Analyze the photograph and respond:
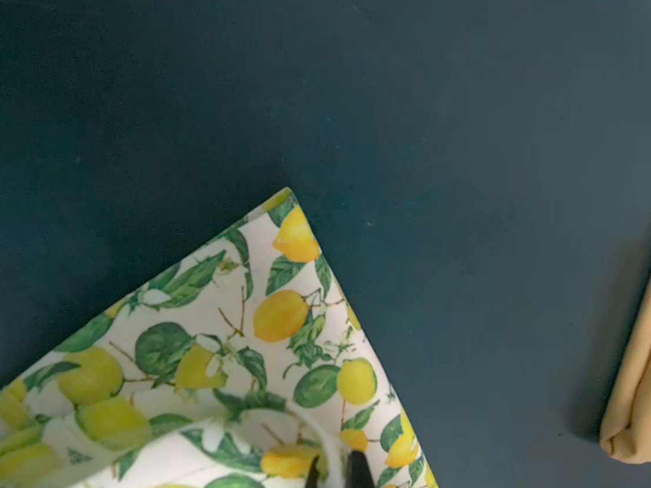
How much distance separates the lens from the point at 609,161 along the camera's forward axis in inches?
11.30

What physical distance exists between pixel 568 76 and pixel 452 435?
225mm

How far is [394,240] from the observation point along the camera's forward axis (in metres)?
0.200

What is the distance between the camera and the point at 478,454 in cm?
26.3

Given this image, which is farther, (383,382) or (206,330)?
(383,382)

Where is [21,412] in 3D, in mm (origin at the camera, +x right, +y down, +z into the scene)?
(-101, 53, 130)

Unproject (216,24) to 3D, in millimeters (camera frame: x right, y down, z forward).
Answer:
(-39, -74, 147)

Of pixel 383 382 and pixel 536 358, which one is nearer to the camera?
pixel 383 382

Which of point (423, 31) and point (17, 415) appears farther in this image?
point (423, 31)

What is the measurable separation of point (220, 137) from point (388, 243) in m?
0.093

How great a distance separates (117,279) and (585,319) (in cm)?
32.6

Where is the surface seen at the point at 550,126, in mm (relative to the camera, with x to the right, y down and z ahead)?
(141, -69, 247)

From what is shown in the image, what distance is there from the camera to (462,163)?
0.215 meters

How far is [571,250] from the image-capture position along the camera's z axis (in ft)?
0.919

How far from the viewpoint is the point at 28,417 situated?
131 millimetres

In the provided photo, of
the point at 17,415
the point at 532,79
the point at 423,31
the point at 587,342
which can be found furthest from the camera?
the point at 587,342

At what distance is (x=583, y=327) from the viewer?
0.305m

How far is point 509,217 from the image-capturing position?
0.241 meters

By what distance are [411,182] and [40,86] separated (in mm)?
152

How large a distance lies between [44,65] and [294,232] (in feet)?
0.309

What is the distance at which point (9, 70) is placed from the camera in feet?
0.397

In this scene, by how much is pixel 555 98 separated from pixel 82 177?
0.259 m

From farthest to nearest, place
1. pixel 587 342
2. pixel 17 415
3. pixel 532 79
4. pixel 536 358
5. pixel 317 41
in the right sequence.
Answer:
pixel 587 342, pixel 536 358, pixel 532 79, pixel 317 41, pixel 17 415
